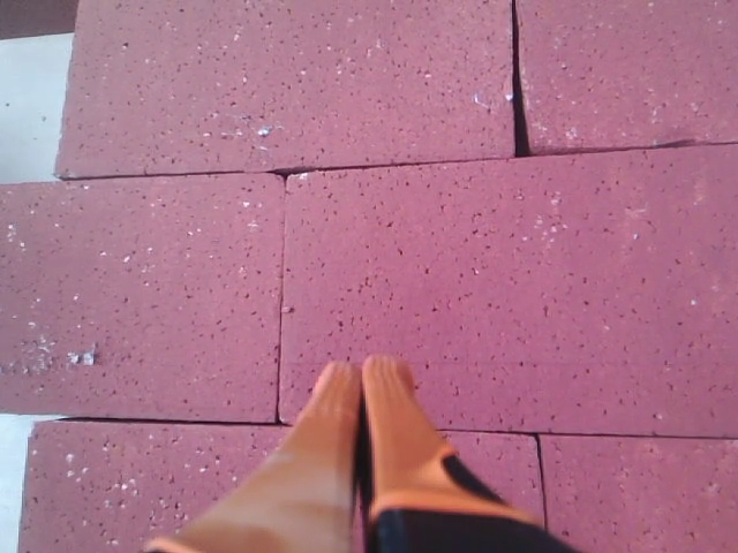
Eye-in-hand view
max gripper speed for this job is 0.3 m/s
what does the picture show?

an orange and black gripper is held over rows of reddish-pink bricks laid close together.

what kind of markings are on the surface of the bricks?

small dark and pale specks

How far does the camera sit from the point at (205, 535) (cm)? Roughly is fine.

6

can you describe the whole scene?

reddish bricks are laid flat in staggered rows with thin dark gaps between them. orange gripper fingers with black parts come in from the bottom, with their tips close together. a pale surface shows past the brick ends on the left.

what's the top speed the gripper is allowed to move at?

0.3 m/s

